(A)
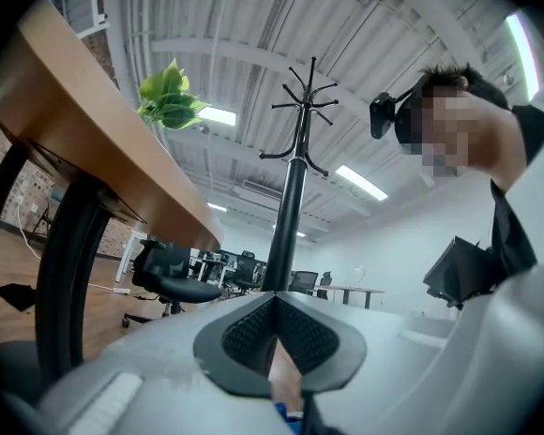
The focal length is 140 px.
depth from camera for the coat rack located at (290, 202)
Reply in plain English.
The camera is 0.30 meters from the coat rack located at (290, 202).
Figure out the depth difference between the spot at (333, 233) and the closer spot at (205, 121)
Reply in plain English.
Around 2.24 meters, I think.
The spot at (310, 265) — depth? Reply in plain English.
Depth: 5.17 meters.
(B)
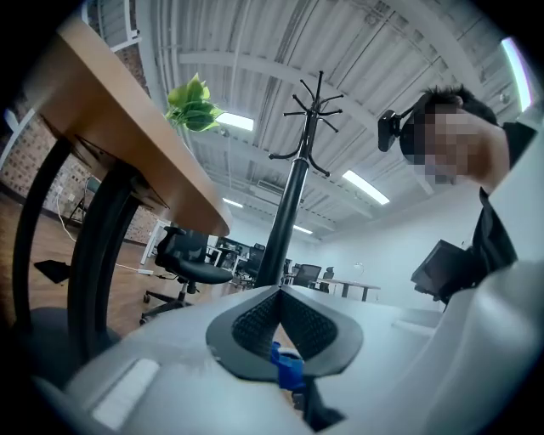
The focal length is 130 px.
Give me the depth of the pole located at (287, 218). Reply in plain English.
Somewhere near 0.29 meters.
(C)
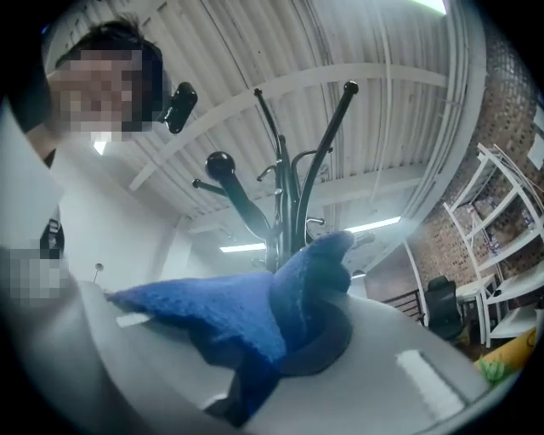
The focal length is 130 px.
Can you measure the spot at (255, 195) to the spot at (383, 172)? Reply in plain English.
Estimated: 2.33 meters.
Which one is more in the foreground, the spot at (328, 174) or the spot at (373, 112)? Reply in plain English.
That's the spot at (373, 112).
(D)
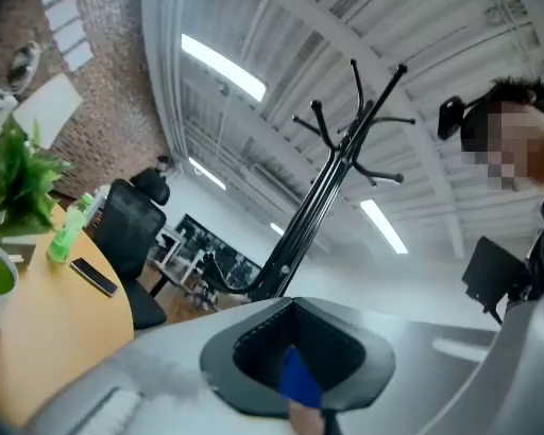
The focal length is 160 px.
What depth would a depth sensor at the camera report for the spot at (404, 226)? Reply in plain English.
2.34 meters from the camera.
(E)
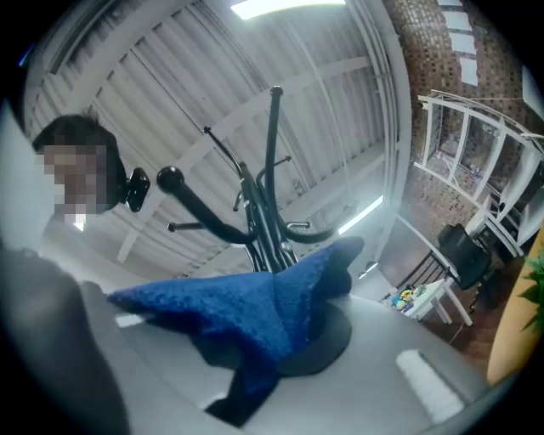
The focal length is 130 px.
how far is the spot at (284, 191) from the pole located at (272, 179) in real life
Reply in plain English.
Roughly 1.97 meters in a straight line.
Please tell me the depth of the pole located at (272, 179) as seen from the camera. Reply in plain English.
The depth is 0.18 meters.
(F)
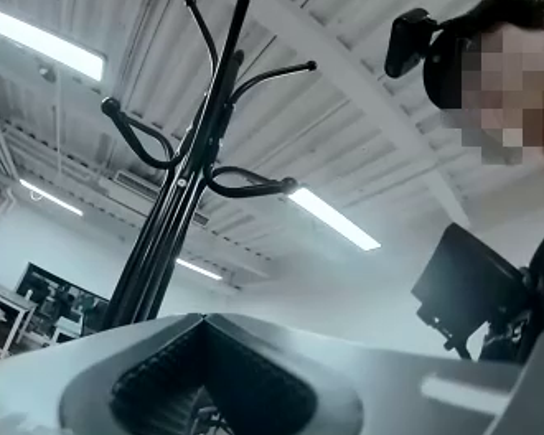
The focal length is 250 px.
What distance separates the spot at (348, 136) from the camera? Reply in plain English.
About 2.20 meters.
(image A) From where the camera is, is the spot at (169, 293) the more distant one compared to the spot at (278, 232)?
Yep.
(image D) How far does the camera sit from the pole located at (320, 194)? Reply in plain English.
That's 0.28 meters.
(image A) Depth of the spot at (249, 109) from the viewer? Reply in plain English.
Around 1.99 meters.
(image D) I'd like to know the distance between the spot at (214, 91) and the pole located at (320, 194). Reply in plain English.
approx 2.90 meters
